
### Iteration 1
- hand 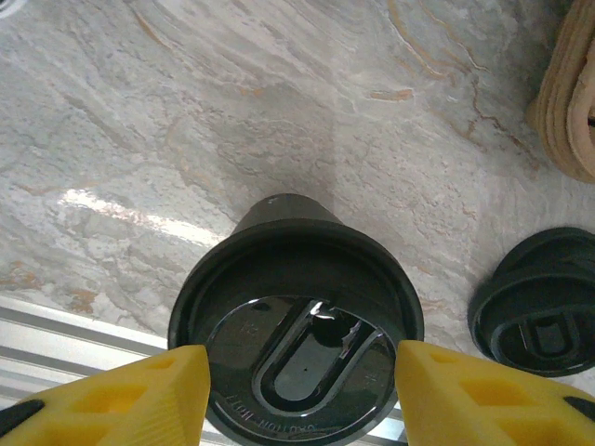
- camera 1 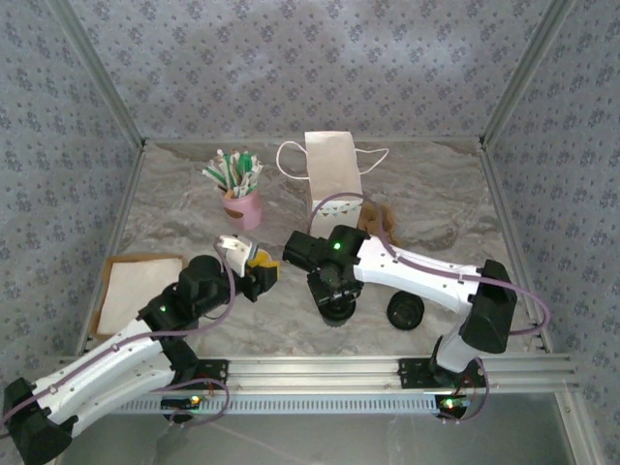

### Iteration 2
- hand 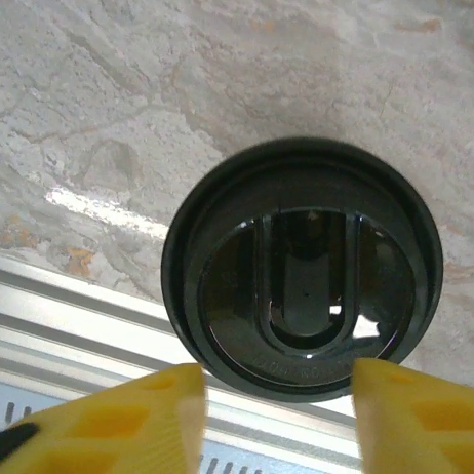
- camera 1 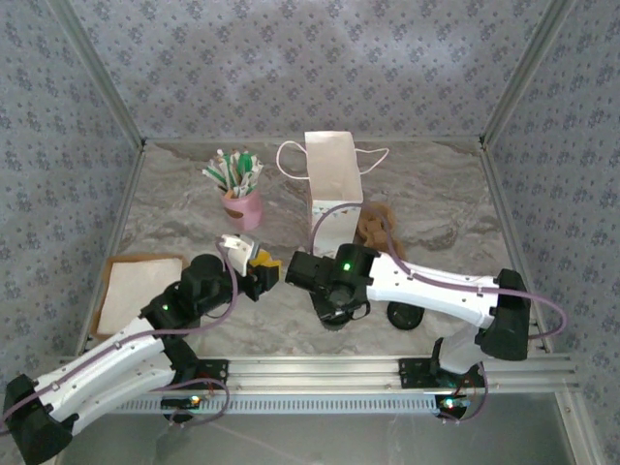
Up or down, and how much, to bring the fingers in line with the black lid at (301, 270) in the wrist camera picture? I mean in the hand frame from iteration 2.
Up by 1.4 cm
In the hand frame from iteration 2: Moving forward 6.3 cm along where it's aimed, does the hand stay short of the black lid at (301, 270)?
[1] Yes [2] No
2
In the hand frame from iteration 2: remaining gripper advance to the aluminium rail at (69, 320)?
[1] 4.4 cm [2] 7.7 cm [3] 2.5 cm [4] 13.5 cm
4
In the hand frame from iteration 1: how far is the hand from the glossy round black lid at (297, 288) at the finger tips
2.0 cm
